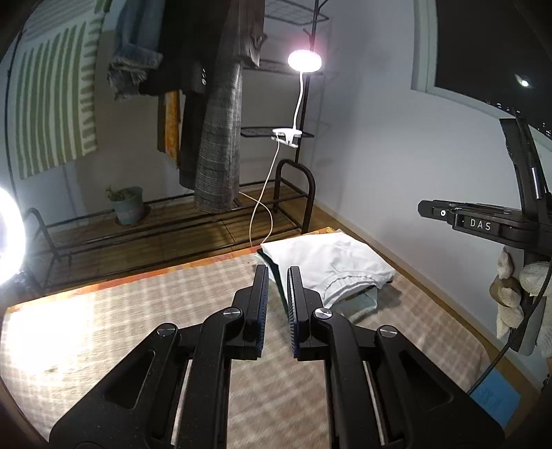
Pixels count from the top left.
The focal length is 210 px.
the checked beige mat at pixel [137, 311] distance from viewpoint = 33 cm
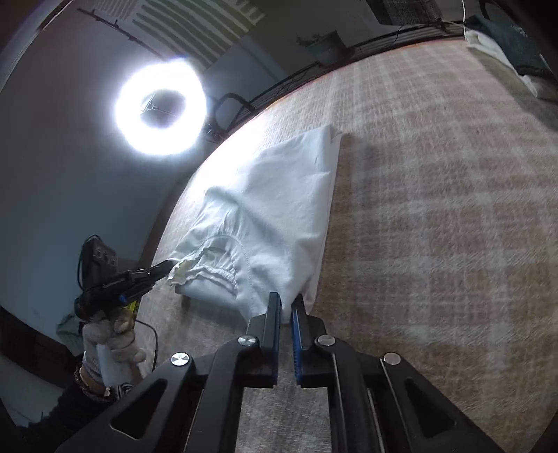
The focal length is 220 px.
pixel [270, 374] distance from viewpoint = 6 cm
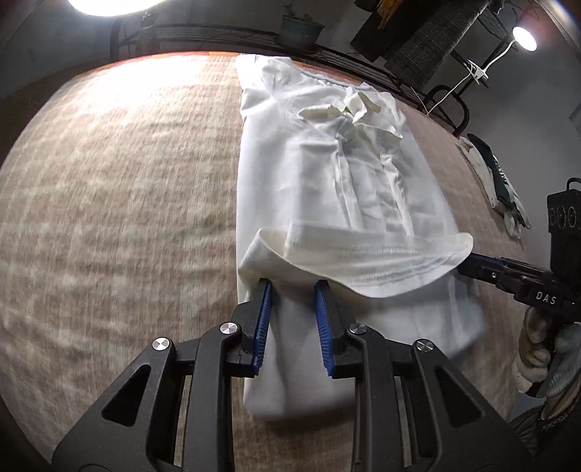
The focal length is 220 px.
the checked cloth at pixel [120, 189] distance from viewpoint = 13 cm
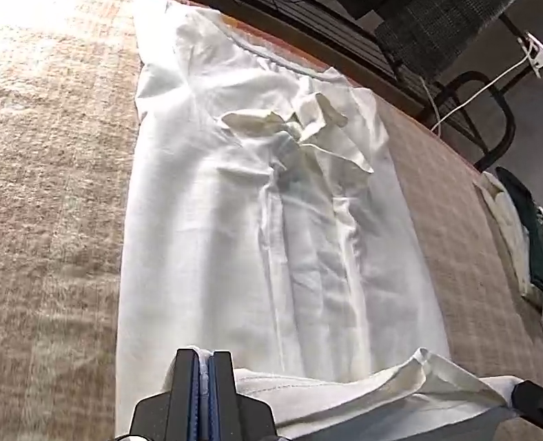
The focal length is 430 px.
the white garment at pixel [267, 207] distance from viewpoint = 25 cm
